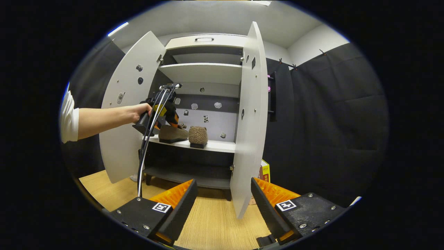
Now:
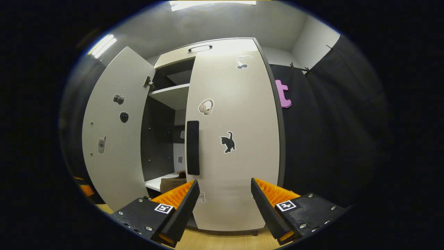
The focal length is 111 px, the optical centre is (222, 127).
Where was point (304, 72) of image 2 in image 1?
[290, 68]
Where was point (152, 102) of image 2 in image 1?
[159, 73]
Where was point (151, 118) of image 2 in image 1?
[156, 86]
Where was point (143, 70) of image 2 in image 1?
[158, 49]
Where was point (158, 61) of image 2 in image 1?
[168, 44]
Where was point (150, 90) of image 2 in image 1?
[160, 64]
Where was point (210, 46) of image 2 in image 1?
[212, 39]
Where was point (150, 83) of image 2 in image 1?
[161, 59]
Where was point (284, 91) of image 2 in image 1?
[268, 80]
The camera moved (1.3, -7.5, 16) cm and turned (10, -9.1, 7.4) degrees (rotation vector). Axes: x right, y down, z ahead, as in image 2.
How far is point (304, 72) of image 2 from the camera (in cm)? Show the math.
In image 1: (290, 68)
Lens distortion: too large to triangulate
Depth by eye ~ 77.0 cm
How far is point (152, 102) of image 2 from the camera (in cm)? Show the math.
In image 1: (159, 73)
Lens distortion: too large to triangulate
Depth by eye ~ 42.5 cm
